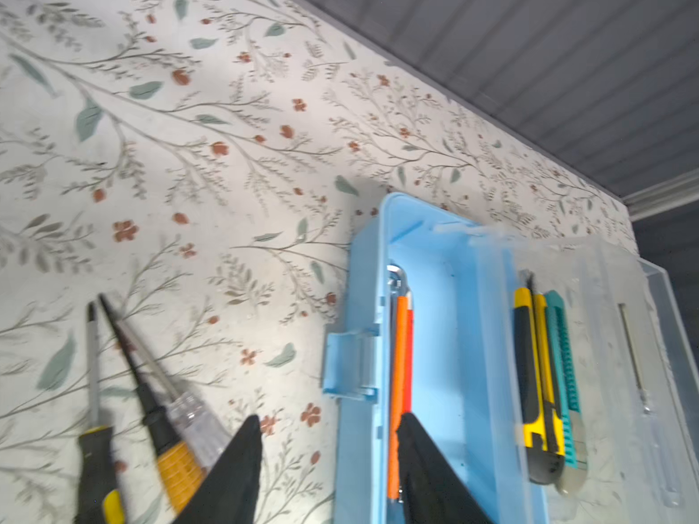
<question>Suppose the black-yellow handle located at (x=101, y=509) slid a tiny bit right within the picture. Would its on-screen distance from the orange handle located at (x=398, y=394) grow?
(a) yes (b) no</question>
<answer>(b) no</answer>
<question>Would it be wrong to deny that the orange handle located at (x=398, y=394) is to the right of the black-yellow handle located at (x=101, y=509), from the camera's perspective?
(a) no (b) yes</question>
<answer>(b) yes</answer>
